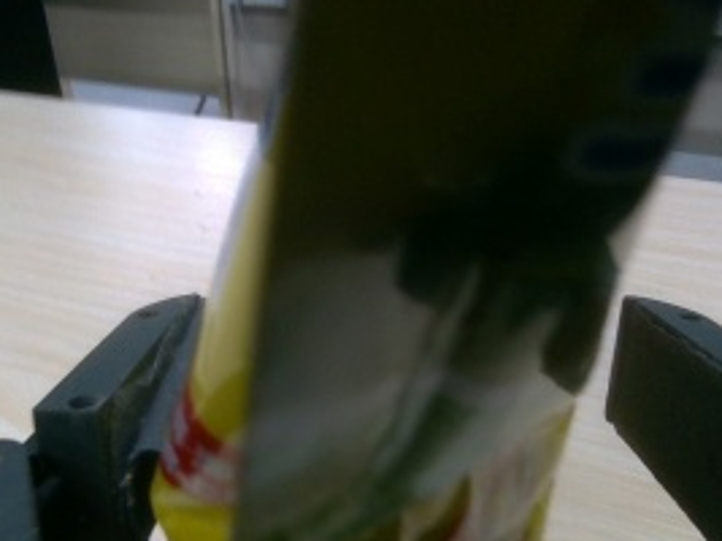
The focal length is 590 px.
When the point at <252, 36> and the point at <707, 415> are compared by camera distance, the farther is the point at <252, 36>.
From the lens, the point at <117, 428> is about sixty-seven millimetres away.
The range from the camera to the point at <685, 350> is eighty-two millimetres.
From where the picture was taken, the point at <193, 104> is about one thousand six hundred sixty-nine millimetres away.
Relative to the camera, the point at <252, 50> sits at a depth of one thousand five hundred thirty-one millimetres.
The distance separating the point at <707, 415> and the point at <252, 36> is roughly one thousand five hundred ninety-seven millimetres.
